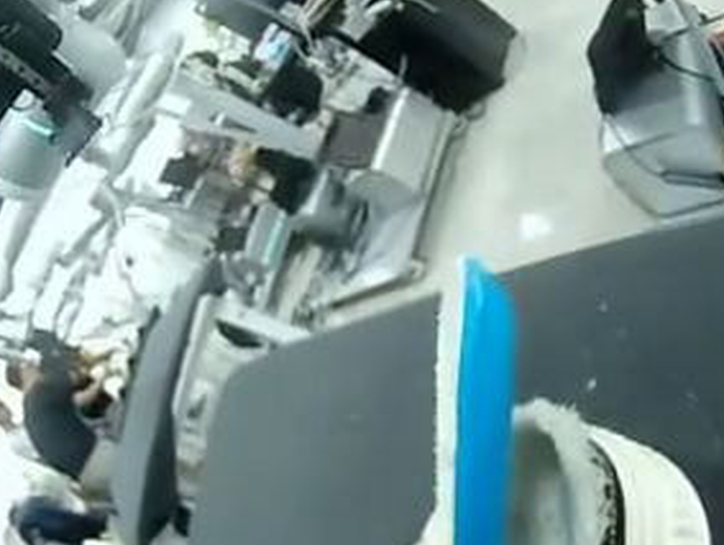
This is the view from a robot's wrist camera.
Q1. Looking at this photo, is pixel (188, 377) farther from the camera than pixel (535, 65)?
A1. no

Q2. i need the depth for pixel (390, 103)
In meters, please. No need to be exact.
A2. about 2.0 m

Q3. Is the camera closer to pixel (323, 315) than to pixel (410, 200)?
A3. no

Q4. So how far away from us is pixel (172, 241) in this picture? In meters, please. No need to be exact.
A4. about 4.1 m

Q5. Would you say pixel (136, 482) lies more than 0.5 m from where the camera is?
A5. yes

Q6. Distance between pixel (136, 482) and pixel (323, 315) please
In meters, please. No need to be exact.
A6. about 1.2 m

